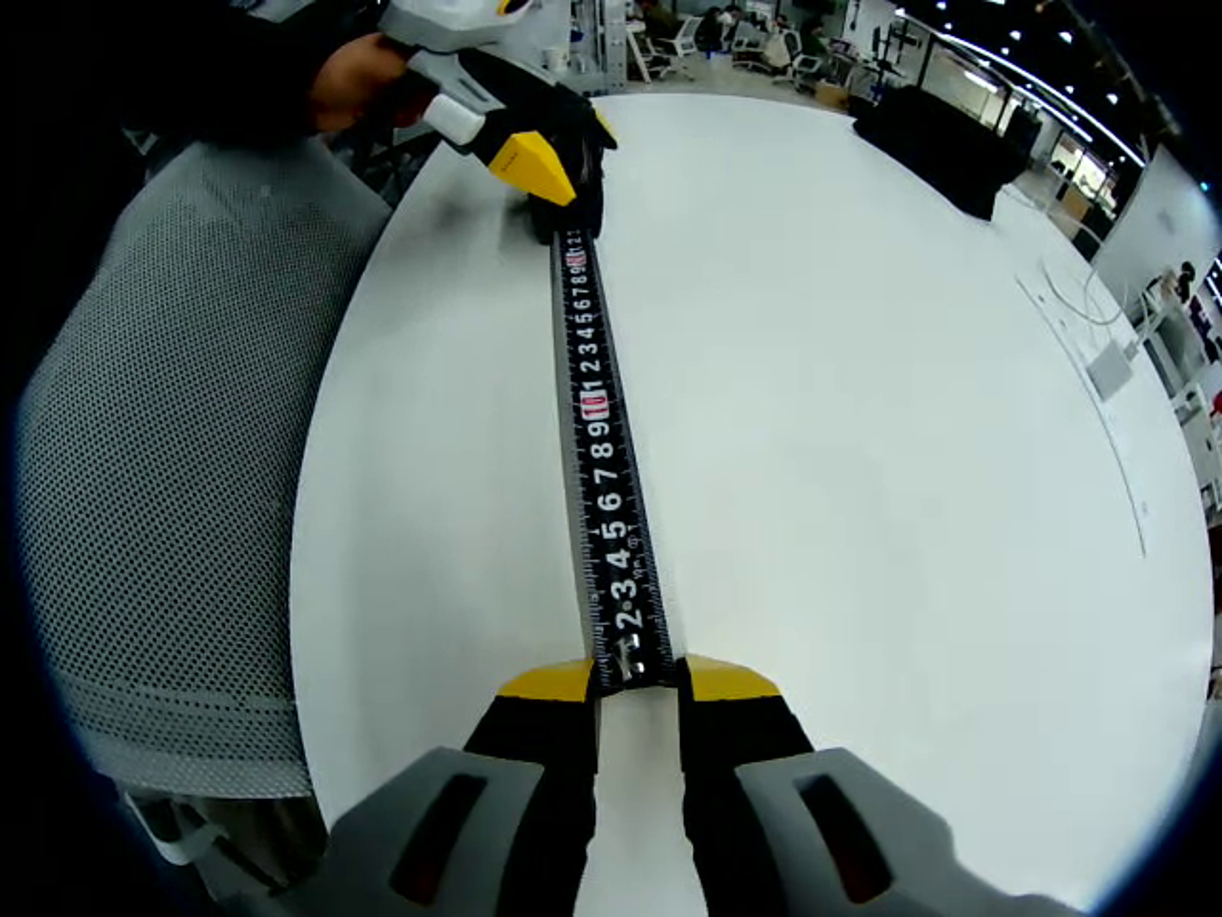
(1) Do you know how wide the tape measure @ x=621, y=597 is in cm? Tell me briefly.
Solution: That'd be about 2.4cm.
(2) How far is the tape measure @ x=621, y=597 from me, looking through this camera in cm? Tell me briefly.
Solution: The depth is 12.3cm.
